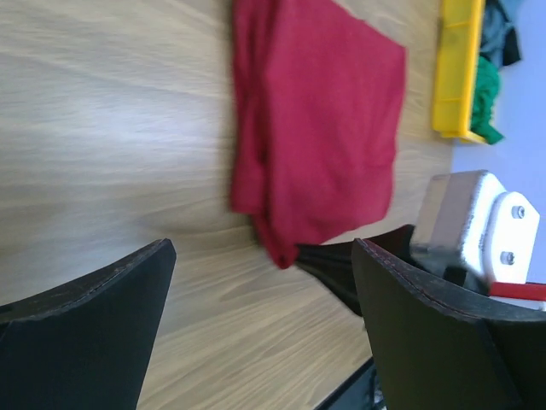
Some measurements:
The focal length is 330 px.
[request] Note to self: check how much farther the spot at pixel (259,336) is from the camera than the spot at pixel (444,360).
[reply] roughly 22.9 cm
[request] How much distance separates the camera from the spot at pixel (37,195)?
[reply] roughly 15.8 cm
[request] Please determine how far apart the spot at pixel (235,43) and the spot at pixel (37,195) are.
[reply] roughly 16.2 cm
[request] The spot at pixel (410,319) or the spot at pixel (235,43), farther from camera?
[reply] the spot at pixel (235,43)
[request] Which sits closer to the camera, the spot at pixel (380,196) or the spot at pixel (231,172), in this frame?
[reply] the spot at pixel (231,172)
